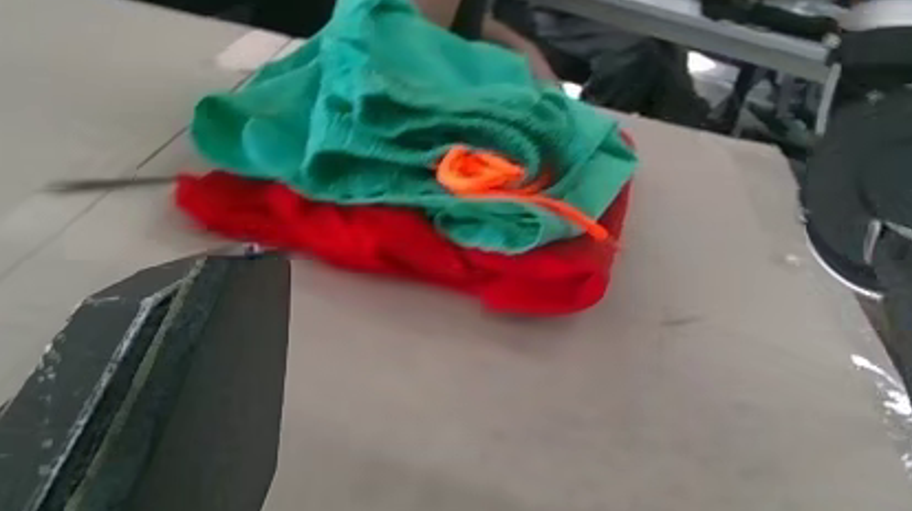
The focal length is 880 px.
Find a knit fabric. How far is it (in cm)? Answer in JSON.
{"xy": [349, 120], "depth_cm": 36.6}
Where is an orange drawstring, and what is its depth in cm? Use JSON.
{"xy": [472, 175], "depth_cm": 36.0}
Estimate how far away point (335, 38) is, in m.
0.387
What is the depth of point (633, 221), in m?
0.480
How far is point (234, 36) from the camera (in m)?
0.651
